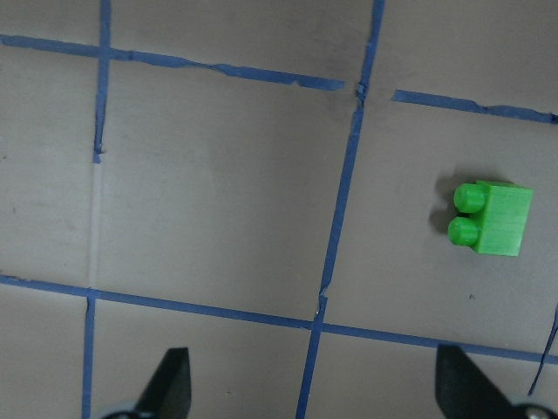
i need the depth for pixel <169, 285>
Around 421 millimeters.
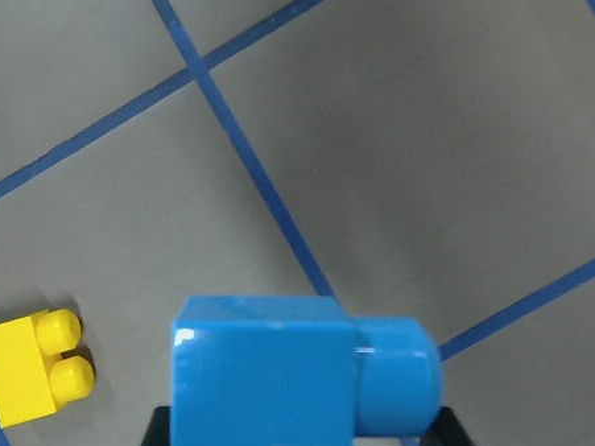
i need the depth for pixel <383, 254>
Around 403 millimeters.
